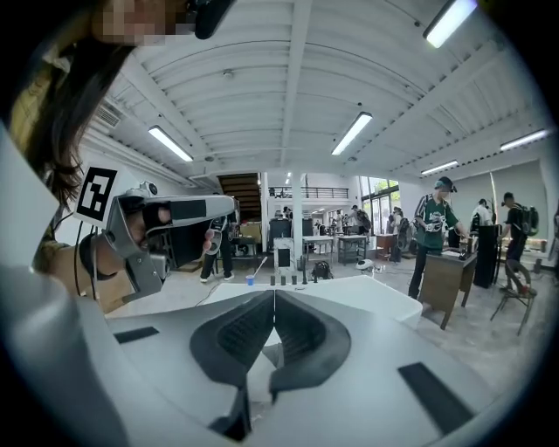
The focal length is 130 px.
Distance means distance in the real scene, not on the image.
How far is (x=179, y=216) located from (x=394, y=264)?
4381 millimetres

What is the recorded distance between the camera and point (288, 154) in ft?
9.713

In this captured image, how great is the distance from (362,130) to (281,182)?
11.068 feet

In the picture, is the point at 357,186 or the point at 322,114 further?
the point at 357,186

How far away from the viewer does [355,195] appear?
4867mm

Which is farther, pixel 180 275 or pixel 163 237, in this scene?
pixel 180 275

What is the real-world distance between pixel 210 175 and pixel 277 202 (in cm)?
246.8

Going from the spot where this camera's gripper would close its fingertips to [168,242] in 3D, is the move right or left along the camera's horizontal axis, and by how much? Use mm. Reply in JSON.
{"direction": "left", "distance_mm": 136}

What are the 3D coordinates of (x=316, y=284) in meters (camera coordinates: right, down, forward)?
(0.367, 0.520, 1.131)

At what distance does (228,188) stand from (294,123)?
2.932 m

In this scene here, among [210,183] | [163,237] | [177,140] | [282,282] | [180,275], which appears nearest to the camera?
[163,237]

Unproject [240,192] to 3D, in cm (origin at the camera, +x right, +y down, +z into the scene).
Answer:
(-121.2, -118.5, 429.4)

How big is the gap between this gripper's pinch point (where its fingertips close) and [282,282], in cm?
111.8

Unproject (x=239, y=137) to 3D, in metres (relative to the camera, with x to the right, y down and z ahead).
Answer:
(-0.717, -1.761, 2.239)

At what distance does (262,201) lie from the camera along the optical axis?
368.8 centimetres

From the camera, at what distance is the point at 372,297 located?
84.5 centimetres

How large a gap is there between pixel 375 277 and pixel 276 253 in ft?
7.259

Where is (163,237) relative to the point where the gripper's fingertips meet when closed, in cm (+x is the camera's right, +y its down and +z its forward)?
(-13.9, -4.0, 3.4)

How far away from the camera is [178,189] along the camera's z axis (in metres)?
3.590

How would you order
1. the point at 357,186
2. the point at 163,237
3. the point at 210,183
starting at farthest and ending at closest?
1. the point at 357,186
2. the point at 210,183
3. the point at 163,237

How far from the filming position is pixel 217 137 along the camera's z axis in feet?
7.037

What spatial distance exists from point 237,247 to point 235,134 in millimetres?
2496

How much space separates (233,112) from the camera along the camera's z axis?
62.16 inches

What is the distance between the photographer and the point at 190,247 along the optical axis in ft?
0.546

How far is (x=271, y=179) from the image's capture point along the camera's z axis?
4.837 m

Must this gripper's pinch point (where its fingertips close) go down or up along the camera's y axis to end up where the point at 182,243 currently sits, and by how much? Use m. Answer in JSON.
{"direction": "up", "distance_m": 0.032}
